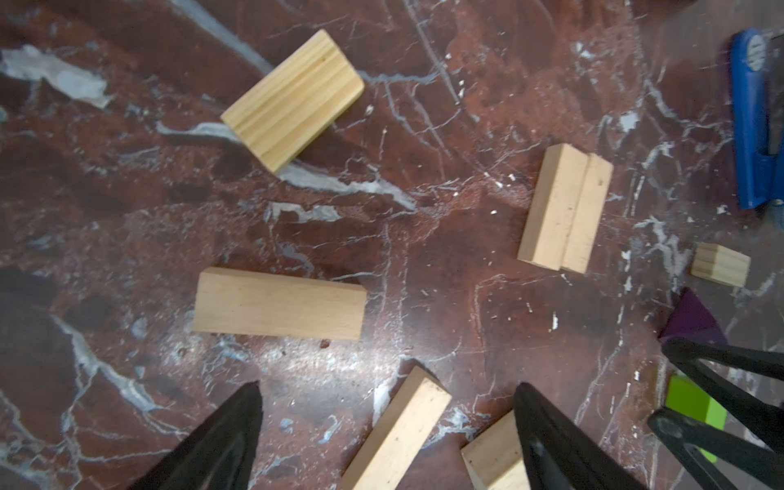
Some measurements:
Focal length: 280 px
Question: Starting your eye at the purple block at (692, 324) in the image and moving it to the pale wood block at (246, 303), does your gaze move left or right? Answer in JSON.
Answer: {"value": "left"}

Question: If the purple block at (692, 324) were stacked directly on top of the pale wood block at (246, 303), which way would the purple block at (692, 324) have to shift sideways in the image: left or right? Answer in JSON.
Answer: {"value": "left"}

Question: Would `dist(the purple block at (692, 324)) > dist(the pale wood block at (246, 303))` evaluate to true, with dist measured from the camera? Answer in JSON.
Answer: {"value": "yes"}

